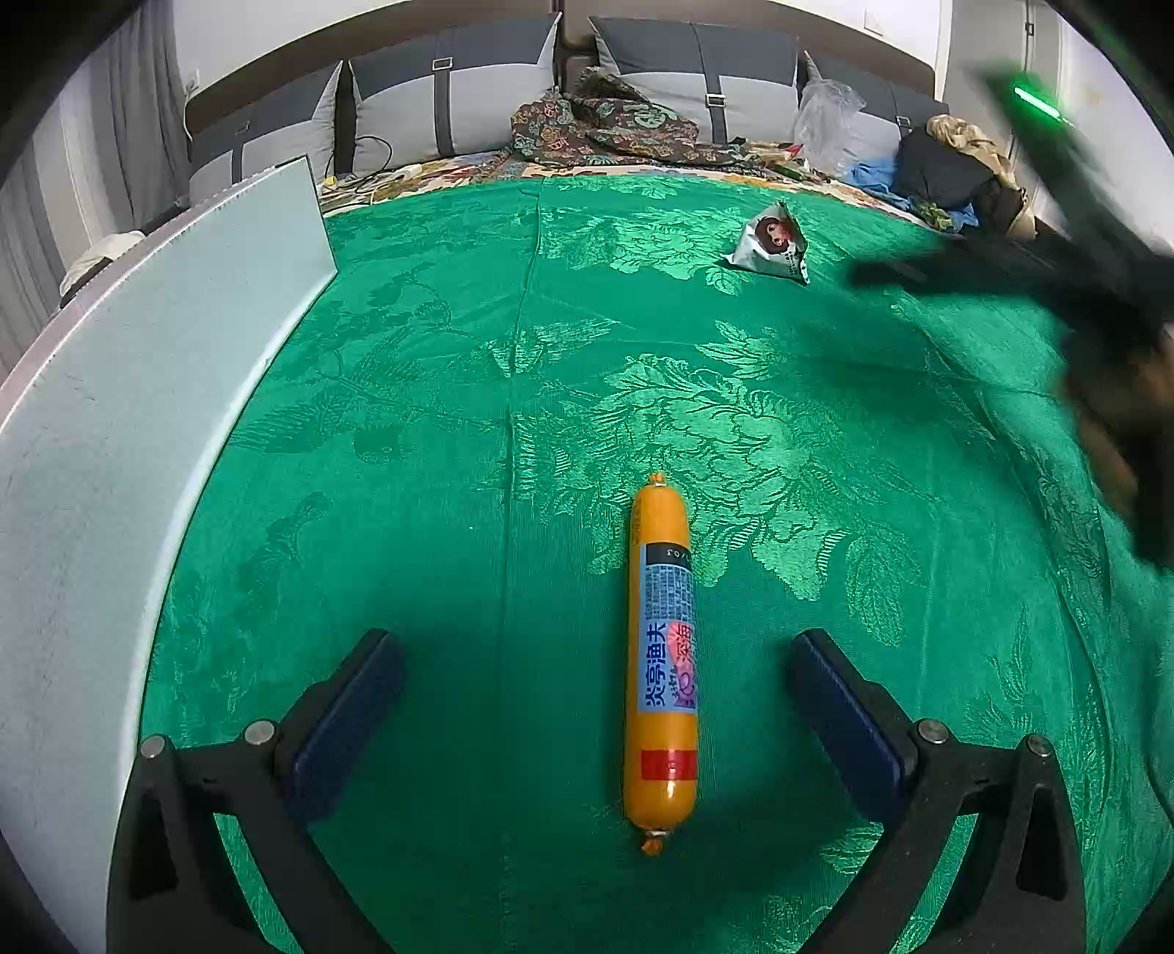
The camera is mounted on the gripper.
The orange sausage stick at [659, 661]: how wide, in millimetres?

15 millimetres.

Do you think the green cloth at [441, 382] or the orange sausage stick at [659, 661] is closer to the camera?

The orange sausage stick.

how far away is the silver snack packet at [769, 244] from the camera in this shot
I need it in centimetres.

22.6 centimetres.

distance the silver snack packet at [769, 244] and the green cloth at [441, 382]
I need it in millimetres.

207 millimetres.

